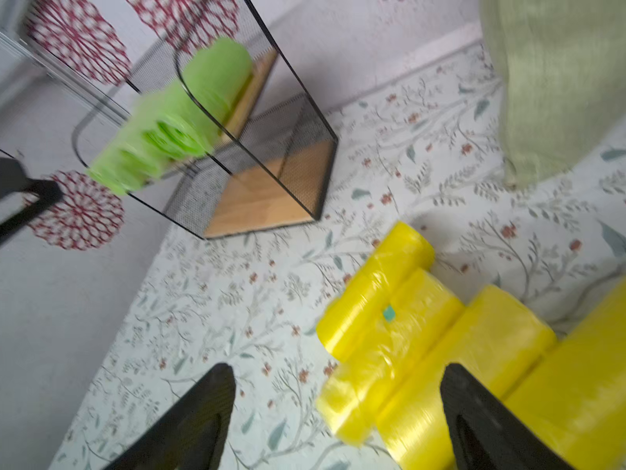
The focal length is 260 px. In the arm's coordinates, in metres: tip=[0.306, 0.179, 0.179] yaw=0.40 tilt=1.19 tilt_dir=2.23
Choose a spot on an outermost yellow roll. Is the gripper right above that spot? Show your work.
Outermost yellow roll: pixel (403, 253)
Where the gripper would land: (435, 410)
Gap right in the picture ~ -0.005 m
Gap up in the picture ~ 0.117 m
Picture right, in the arm's axes = (cos(yaw), sin(yaw)) = (cos(0.40), sin(0.40)) = (0.921, 0.389)
Picture up, in the arm's axes = (-sin(yaw), cos(yaw)) = (-0.389, 0.921)
Move = gap right * picture right + gap up * picture up = -0.005 * (0.921, 0.389) + 0.117 * (-0.389, 0.921) = (-0.050, 0.106) m
New position = tip + move = (0.306, 0.179) + (-0.050, 0.106) = (0.256, 0.285) m
Length of the move = sqrt((-0.050)**2 + 0.106**2) = 0.117 m
Lined up (within 0.02 m)? 0.117 >= 0.02, so no
